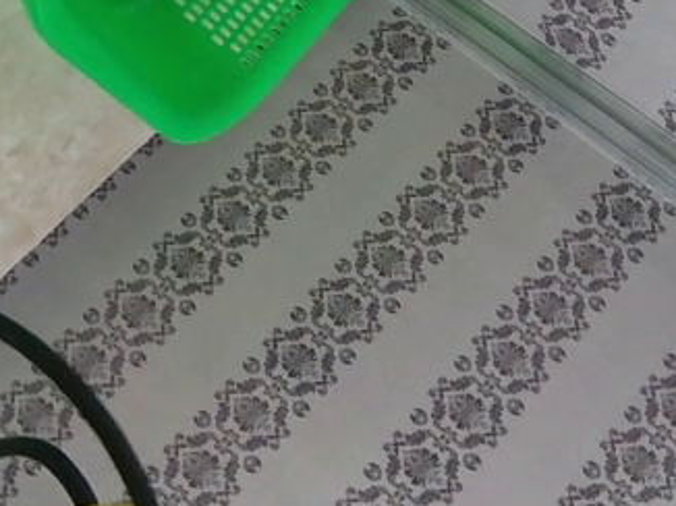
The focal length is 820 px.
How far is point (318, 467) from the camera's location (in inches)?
26.17

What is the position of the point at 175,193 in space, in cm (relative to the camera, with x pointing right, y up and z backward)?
(-14.8, 5.4, -74.1)

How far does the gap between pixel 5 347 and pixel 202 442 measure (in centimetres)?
18.8

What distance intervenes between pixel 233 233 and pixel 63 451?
0.762 feet

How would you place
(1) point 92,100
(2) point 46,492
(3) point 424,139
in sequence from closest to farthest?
(1) point 92,100, (2) point 46,492, (3) point 424,139

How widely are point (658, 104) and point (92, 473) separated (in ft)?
1.897

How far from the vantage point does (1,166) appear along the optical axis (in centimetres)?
53.5

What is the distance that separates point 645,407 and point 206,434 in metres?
0.369

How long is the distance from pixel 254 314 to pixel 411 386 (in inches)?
5.84

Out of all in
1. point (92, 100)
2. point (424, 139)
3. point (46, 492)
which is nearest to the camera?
point (92, 100)

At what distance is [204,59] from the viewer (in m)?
0.528

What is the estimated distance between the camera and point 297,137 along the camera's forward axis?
76.5cm

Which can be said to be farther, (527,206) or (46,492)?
(527,206)

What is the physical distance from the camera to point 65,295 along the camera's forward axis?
70.6 centimetres

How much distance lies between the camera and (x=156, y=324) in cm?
70.1

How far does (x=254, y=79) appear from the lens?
53.2cm

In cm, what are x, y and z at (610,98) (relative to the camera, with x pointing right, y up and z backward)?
(25.1, 14.2, -75.2)

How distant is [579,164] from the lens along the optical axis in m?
0.761

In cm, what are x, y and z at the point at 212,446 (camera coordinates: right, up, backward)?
(-10.3, -15.9, -66.8)

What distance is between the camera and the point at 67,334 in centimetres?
69.4

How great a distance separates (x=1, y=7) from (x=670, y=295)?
1.898 feet

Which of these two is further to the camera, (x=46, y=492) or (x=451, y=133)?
(x=451, y=133)

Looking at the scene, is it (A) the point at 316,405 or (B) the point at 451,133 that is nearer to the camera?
(A) the point at 316,405
